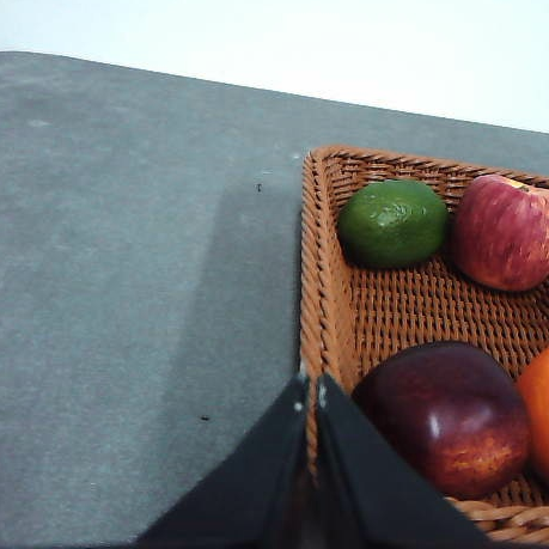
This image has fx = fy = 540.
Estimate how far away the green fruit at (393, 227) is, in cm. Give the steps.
Actual size: about 5.6 cm
Endpoints: (393, 180), (393, 267)
Size in pixels = 267 - 180 = 87 px
Depth = focal length * actual size / size in pixels = 540 * 5.6 / 87 = 34.8 cm
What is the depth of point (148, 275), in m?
0.339
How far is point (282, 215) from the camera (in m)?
0.433
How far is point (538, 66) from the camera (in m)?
0.690
